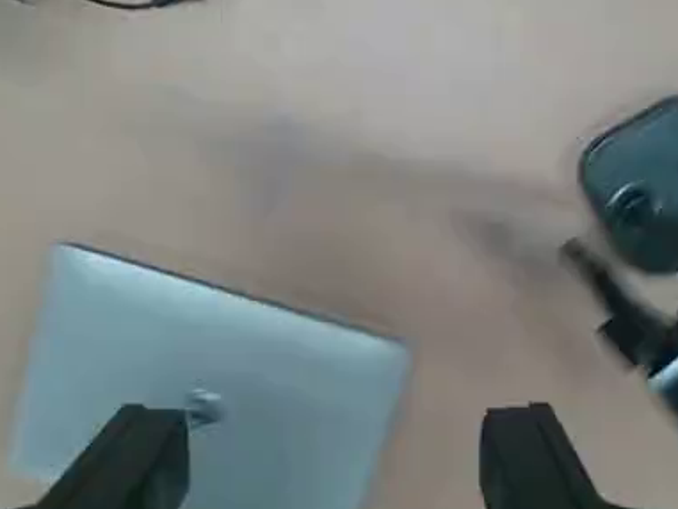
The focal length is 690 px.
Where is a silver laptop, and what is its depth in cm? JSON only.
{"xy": [303, 388], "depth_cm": 57.3}
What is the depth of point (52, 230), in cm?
56.7
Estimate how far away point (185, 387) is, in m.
0.57
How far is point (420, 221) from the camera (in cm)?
56.0
